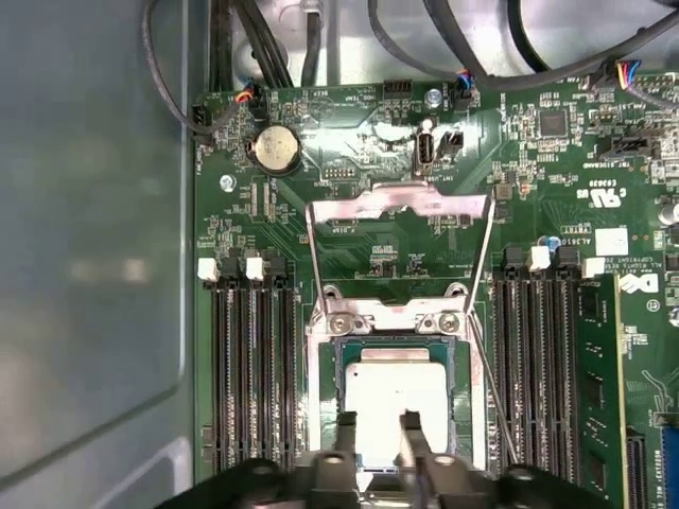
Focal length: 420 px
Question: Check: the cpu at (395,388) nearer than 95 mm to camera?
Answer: No

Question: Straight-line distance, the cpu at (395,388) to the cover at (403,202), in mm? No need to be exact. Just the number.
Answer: 80

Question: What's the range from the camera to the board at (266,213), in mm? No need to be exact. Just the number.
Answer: 192

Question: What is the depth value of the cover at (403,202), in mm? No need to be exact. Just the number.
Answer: 183

